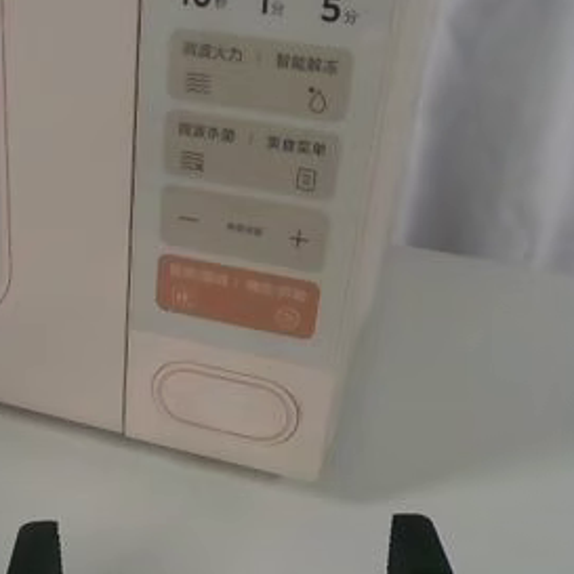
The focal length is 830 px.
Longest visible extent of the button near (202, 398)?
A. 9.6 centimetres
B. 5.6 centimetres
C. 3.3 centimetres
B.
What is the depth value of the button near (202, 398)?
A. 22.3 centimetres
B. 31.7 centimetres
B.
